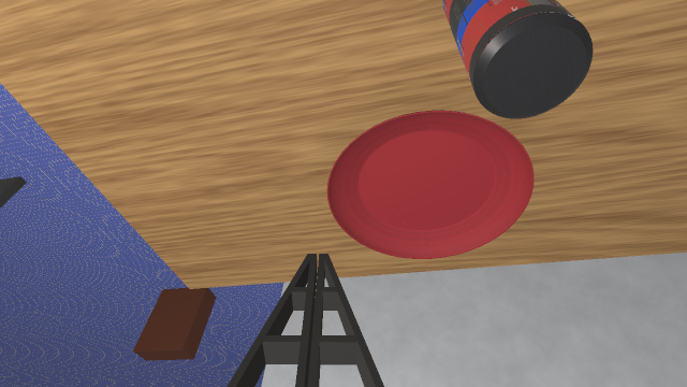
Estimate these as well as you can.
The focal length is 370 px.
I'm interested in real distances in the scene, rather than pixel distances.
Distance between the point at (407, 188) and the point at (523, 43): 25 centimeters
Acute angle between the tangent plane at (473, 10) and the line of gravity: 0 degrees
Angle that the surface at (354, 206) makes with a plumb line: 67 degrees
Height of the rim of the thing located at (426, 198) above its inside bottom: 2 centimeters
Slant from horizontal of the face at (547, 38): 0 degrees
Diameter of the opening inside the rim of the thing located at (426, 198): 21 centimeters
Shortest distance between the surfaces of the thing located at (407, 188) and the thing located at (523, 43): 6 centimeters
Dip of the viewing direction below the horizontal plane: 46 degrees
